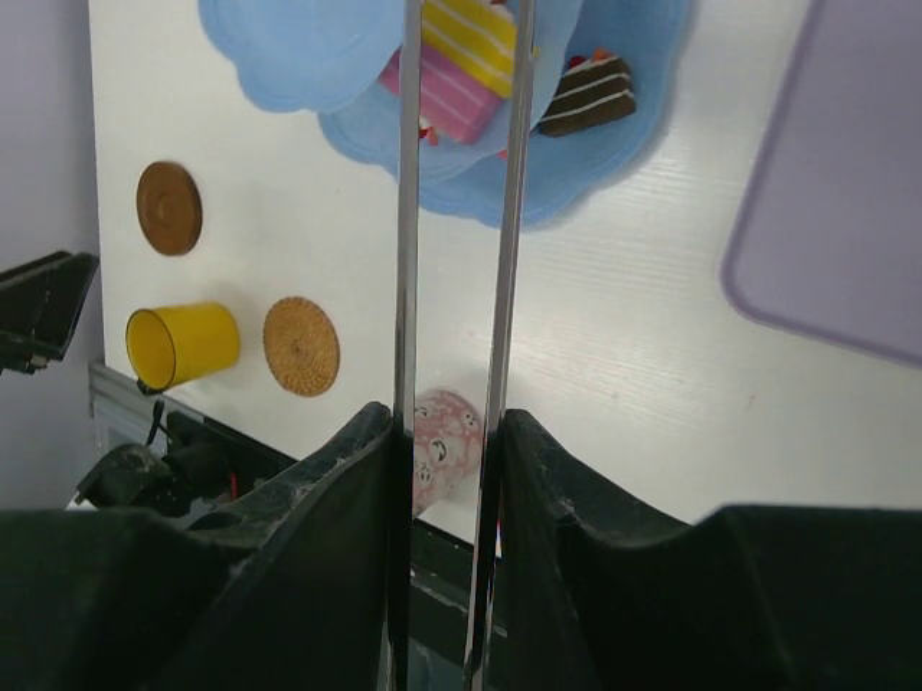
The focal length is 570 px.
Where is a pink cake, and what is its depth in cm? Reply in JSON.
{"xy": [458, 107], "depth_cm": 31.4}
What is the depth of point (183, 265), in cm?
67.4
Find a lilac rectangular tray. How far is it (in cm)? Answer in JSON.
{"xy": [824, 255], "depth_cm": 34.9}
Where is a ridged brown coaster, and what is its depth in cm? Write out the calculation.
Location: (298, 334)
Opposite edges: (301, 298), (301, 395)
Span in pixels = 395 - 298 = 97 px
Physical span ≈ 10.4 cm
Distance = focal length * physical span / span in pixels = 570 * 10.4 / 97 = 61.1 cm
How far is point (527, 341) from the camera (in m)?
0.466
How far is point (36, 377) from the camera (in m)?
0.763
